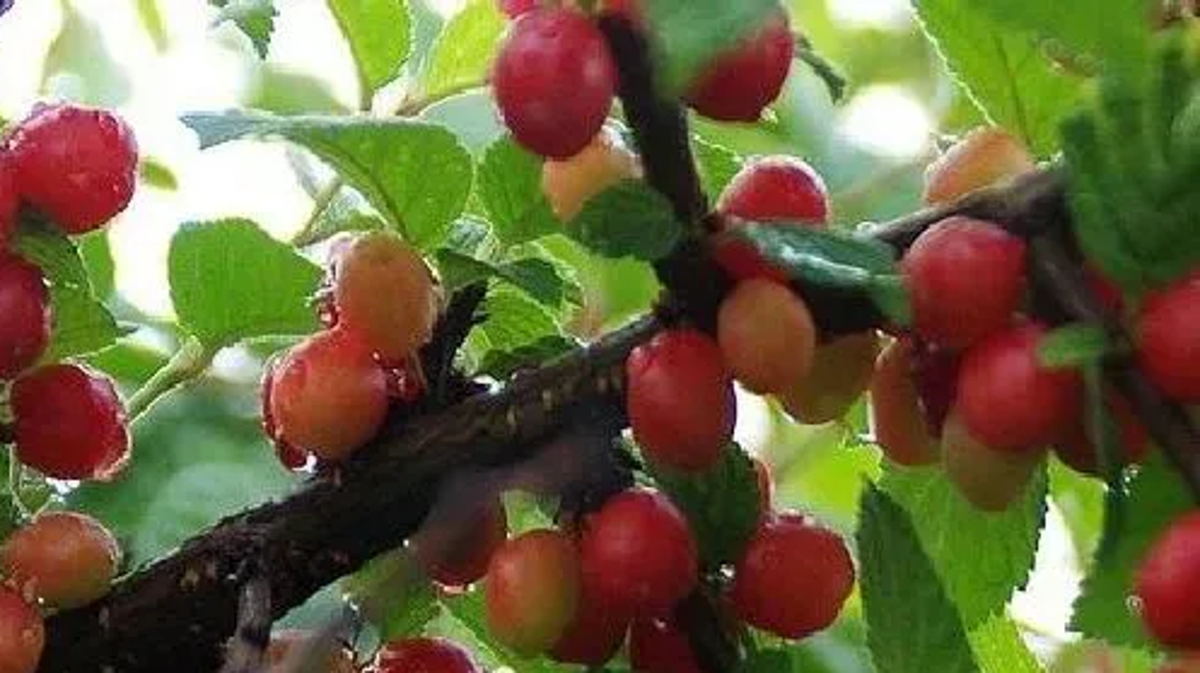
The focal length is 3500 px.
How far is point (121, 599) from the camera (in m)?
0.409
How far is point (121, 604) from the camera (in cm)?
40.8
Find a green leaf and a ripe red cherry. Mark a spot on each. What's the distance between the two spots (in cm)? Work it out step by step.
Green leaf: pixel (913, 642), depth ≈ 37.8 cm
Ripe red cherry: pixel (554, 80), depth ≈ 34.3 cm
Offset in the image plane ≈ 6.9 cm
Depth offset = 37.8 − 34.3 = 3.5 cm
Straight-line distance = √(offset in the image plane² + depth offset²) = √(6.9² + 3.5²) = 7.7 cm
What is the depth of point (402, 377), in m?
0.395
